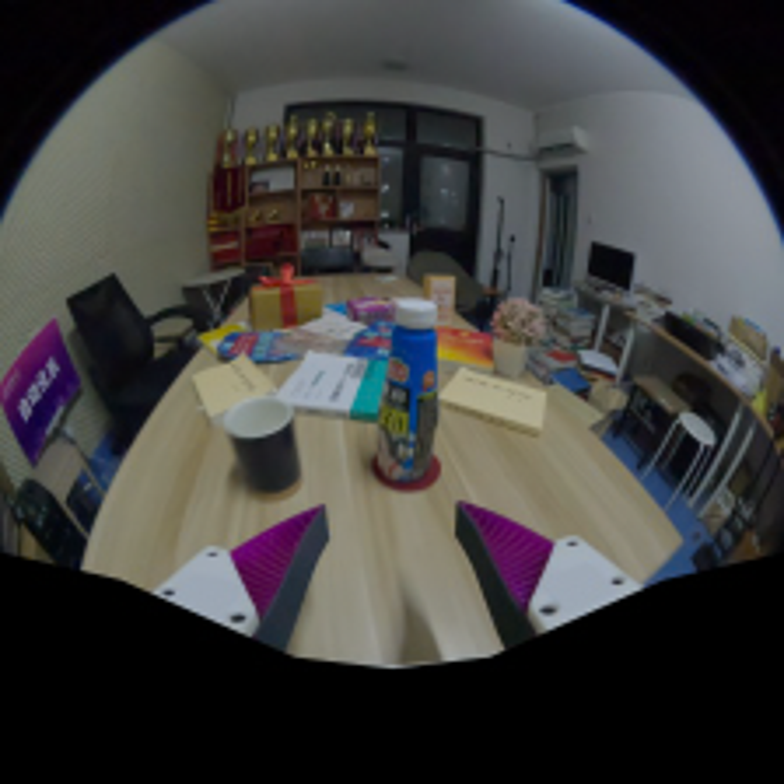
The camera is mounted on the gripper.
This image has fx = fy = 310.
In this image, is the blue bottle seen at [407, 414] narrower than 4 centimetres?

No

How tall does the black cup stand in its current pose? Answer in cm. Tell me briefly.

As it sits, the black cup is 9.9 centimetres tall.

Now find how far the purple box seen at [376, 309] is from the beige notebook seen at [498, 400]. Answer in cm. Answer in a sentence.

From the beige notebook seen at [498, 400] to the purple box seen at [376, 309] it is 50.3 centimetres.

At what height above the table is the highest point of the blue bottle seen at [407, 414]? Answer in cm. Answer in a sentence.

The top of the blue bottle seen at [407, 414] is 20.9 centimetres above the table.

